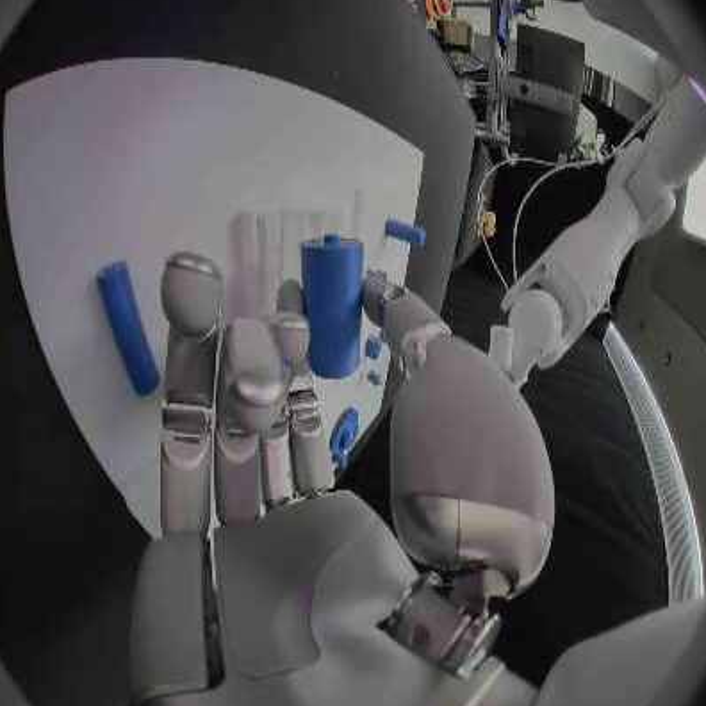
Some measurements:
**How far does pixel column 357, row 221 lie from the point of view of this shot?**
20.8 cm.

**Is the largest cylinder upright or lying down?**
Upright

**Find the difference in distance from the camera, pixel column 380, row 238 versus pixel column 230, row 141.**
15.4 cm.

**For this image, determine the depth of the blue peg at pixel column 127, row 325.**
7.1 cm.

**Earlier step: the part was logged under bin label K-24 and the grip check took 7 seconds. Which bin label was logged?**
K-24

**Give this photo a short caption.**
Robot hand reaching around a blue cylinder

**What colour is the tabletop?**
White

